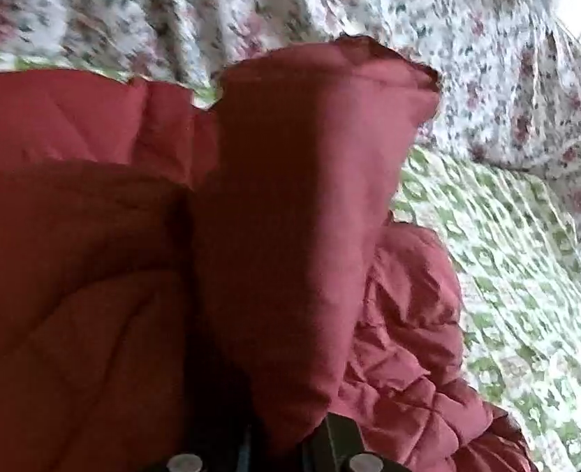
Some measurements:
Could you check if pixel column 72, row 42 is closer to the camera than 100 mm?
a. No b. Yes
a.

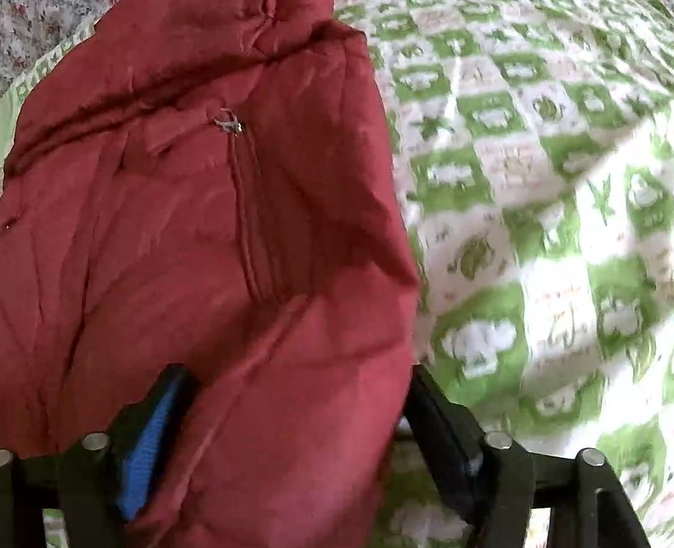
Could you check if pixel column 63, row 23 is closer to the camera than 200 mm?
a. Yes b. No
b.

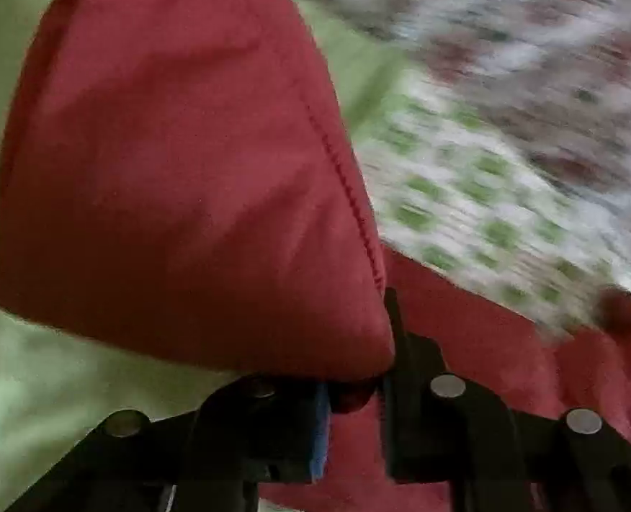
Could you check if pixel column 34, row 255 is closer to the camera than 50 mm?
a. No b. Yes
a.

